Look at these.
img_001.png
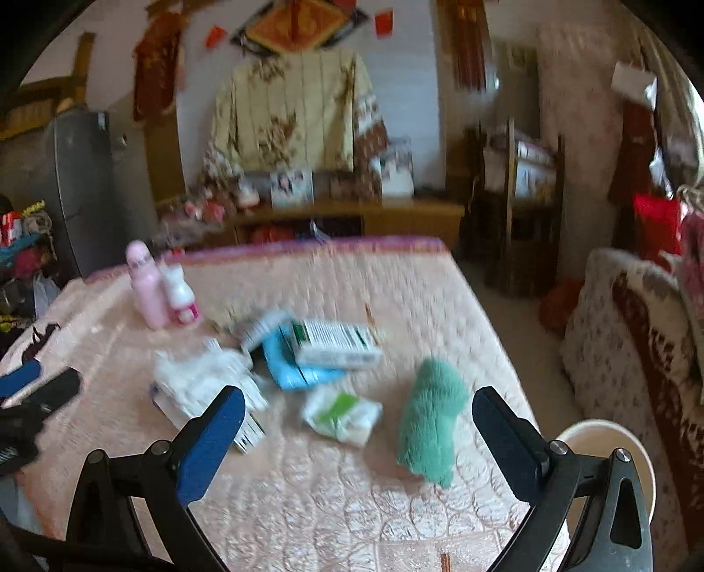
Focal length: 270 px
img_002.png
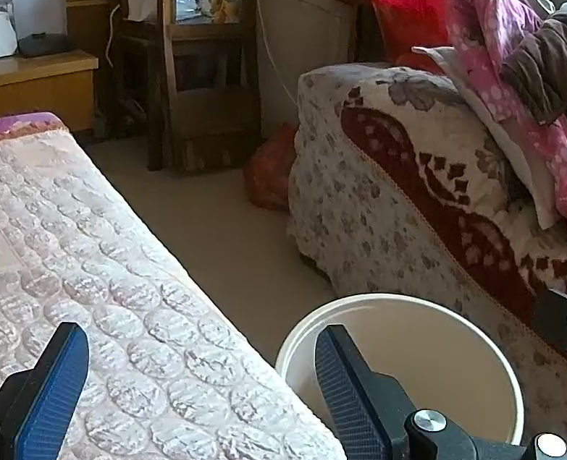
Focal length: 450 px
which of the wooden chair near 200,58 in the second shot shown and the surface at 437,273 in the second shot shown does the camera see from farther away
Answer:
the wooden chair near 200,58 in the second shot shown
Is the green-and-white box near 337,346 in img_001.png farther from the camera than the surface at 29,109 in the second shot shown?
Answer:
no
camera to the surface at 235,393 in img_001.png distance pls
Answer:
about 10.0 cm
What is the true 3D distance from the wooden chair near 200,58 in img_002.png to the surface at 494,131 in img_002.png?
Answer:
about 108.5 cm
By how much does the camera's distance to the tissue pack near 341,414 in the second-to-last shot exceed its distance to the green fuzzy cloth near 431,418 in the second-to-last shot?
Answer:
about 3.4 cm
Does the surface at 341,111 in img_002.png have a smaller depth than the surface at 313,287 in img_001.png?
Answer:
no
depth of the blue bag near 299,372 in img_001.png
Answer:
about 29.3 cm
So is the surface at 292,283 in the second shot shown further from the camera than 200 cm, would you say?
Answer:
no
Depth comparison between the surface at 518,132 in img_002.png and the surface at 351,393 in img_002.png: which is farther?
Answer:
the surface at 518,132 in img_002.png
